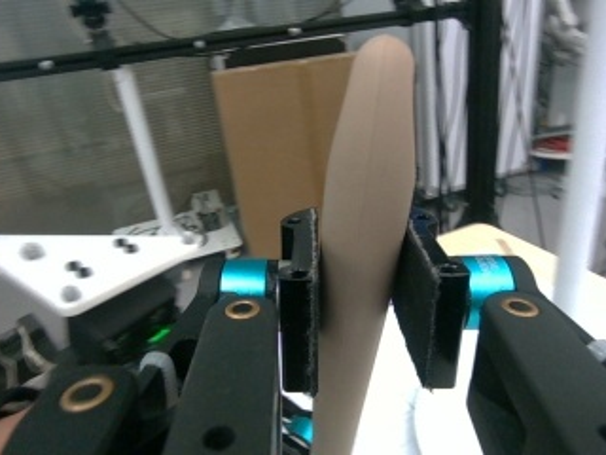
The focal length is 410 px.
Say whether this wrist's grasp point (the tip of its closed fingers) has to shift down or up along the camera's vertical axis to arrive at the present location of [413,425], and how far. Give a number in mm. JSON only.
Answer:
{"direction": "down", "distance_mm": 166}

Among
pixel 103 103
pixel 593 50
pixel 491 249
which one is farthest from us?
pixel 103 103

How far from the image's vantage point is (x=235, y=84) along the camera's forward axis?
165.0 cm

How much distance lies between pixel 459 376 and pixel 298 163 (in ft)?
4.992

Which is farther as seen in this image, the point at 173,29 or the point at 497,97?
the point at 173,29

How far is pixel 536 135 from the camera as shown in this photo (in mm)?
2603

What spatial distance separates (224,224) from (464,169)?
4.295 feet

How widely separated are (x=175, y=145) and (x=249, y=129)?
2.668ft

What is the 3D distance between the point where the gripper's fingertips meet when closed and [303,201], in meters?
1.803

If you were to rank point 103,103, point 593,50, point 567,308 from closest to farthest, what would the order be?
point 593,50 < point 567,308 < point 103,103

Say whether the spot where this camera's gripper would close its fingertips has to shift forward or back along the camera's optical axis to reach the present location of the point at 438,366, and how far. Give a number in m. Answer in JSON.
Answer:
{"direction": "back", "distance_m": 0.030}

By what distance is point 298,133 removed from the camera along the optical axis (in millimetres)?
1796

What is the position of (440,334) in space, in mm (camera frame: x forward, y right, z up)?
(79, 27, -21)

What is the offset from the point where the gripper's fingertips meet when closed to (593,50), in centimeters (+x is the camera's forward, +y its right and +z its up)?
(9.0, 13.5, 9.6)

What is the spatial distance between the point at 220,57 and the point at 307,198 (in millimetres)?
714

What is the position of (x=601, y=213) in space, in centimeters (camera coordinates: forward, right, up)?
(200.3, 148.8, 7.1)

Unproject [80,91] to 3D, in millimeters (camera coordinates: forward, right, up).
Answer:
(2141, -1149, 700)

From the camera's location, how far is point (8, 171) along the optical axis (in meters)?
2.154

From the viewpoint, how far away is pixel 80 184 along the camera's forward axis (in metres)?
2.289

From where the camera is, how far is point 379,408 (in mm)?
386

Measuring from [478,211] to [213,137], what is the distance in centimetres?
156.8

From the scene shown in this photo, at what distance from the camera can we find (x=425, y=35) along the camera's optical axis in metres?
1.897

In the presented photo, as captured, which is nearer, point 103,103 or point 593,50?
point 593,50

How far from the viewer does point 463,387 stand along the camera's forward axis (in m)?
0.380

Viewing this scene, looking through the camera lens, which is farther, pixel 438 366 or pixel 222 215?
pixel 222 215

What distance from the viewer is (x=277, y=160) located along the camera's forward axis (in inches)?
71.26

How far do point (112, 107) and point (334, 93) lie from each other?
4.038 feet
